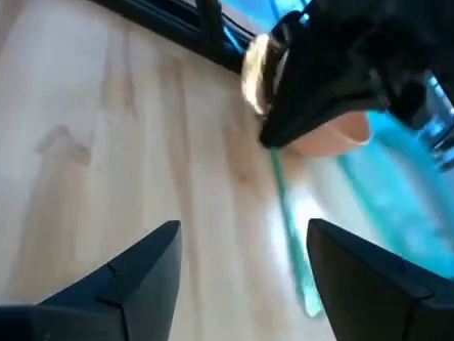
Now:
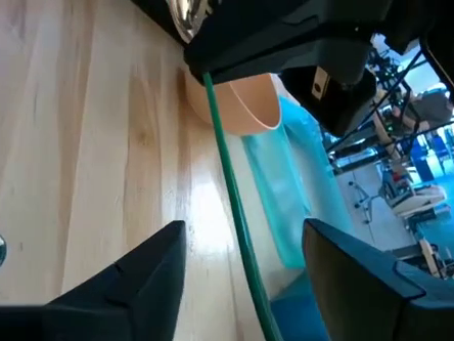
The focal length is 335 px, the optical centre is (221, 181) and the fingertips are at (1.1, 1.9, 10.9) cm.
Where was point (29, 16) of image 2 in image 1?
[137, 100]
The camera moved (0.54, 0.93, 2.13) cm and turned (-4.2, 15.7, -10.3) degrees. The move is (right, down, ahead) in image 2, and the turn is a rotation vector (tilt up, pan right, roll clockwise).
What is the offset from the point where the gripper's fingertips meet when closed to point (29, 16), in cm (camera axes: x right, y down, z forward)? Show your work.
Match in image 1: (137, 100)
Lens distortion: small, but the parallax is too slight for a reliable depth
Depth ≈ 25.8 cm
Right of the camera ≈ -15.1 cm
Down from the camera ≈ -12.8 cm
From the fingertips = (right, down, depth) - fingertips = (-15.1, -12.8, 25.8) - (1.1, 1.9, 10.9) = (-16.2, -14.7, 14.9) cm
Between the fingers? no
